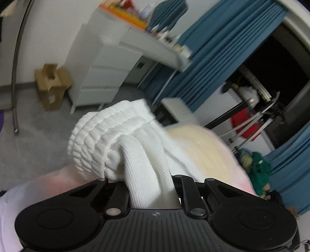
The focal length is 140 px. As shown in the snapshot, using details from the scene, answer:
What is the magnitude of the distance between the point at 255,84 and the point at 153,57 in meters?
1.678

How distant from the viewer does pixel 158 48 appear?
3.321 ft

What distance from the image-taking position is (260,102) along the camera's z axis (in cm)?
178.6

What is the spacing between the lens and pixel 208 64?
4.989 feet

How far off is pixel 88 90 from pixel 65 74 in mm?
265

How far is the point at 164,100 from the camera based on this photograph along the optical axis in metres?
1.191

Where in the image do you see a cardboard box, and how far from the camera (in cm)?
[52, 85], 71.7 cm

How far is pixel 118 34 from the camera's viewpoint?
0.674m

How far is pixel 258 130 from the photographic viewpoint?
0.986 meters

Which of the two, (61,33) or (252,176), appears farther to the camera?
(252,176)

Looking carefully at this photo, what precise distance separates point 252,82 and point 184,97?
1158 mm

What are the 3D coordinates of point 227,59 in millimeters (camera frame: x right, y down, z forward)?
(825, -877, 1389)

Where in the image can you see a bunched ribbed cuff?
(120, 139)

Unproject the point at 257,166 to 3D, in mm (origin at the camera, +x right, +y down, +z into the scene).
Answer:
(1007, 325, 1173)

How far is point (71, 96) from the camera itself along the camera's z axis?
35.96 inches

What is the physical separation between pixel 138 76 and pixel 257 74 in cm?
166.9

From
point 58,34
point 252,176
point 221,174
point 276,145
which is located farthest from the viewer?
point 276,145

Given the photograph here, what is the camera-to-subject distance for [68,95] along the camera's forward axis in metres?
1.070

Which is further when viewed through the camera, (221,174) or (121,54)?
(121,54)
